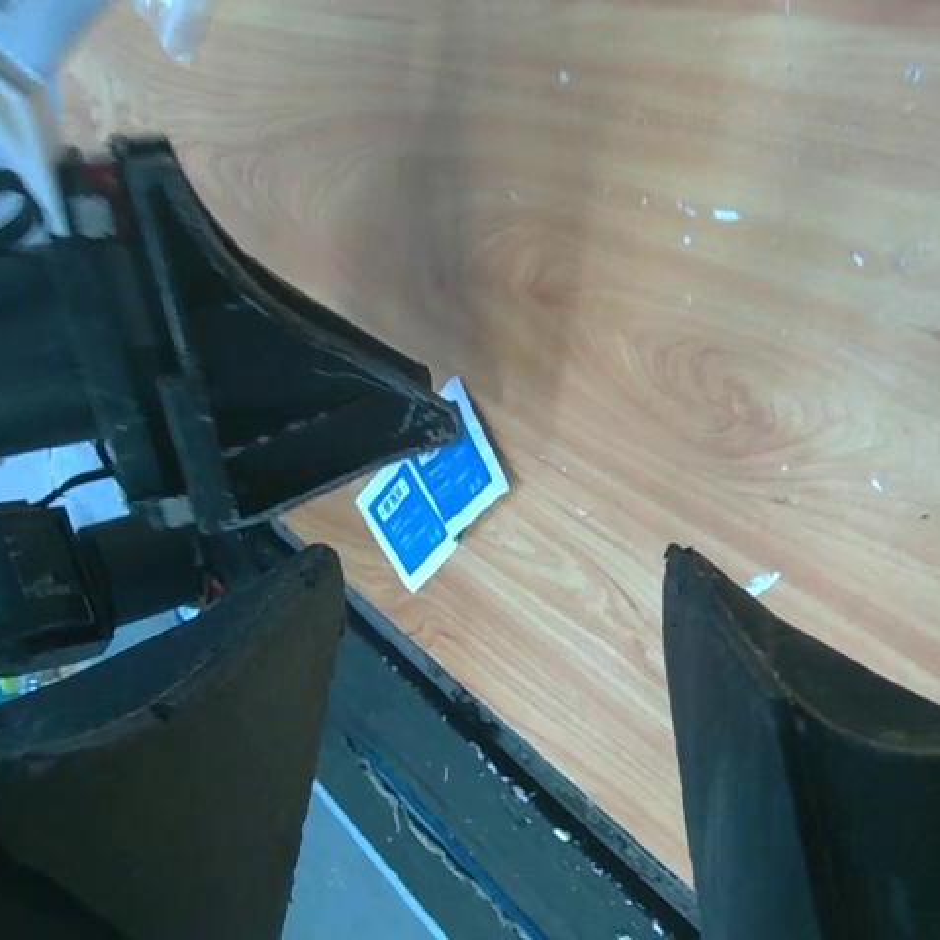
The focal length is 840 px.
Question: Can you see if the sachets at (429, 500) is left of the fingertips? Return a boolean.
Answer: true

Question: Could you estimate how far the sachets at (429, 500) is from the camera? Measure in m.
Answer: 0.337

